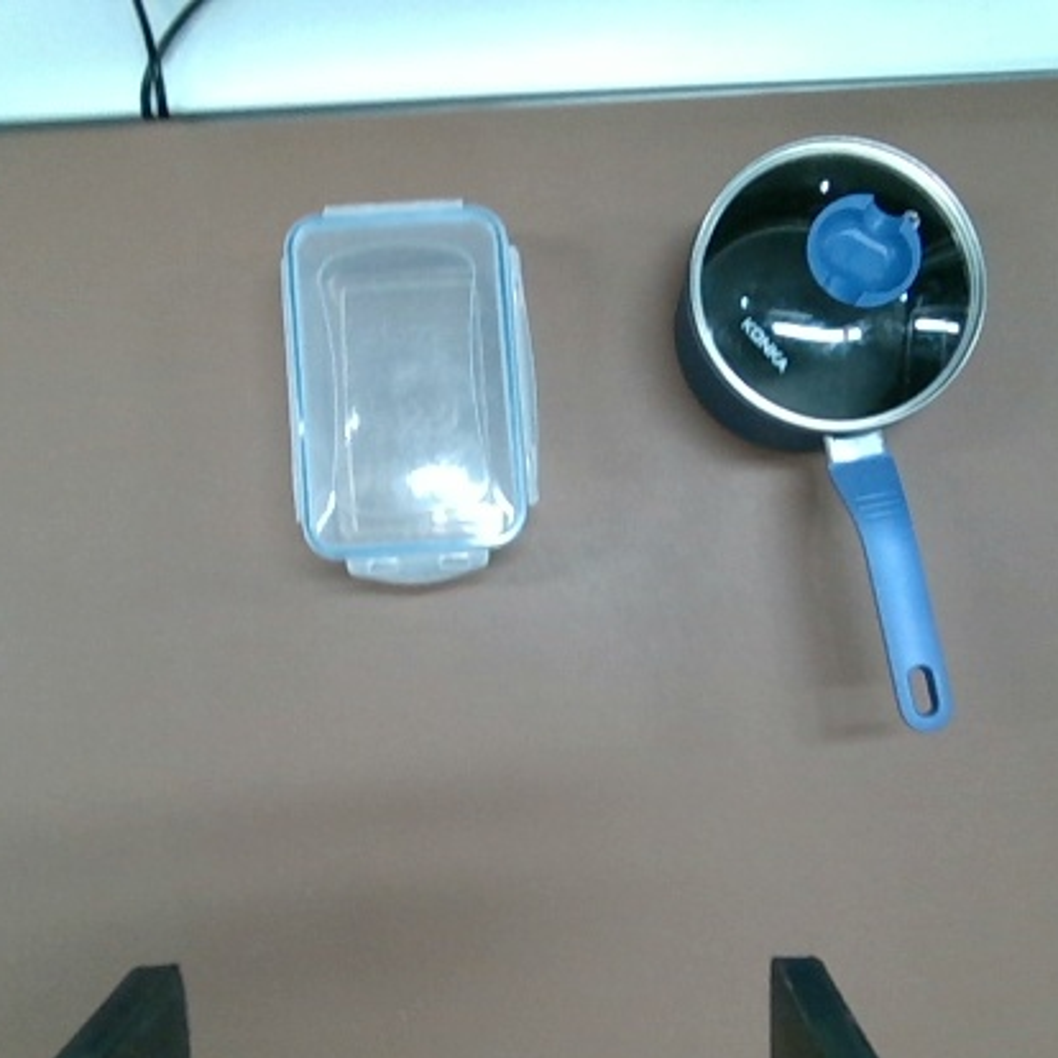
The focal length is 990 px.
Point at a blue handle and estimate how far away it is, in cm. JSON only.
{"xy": [839, 287], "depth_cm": 53.4}
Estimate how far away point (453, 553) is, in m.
0.585
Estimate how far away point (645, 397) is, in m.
0.644
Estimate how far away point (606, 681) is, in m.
0.638
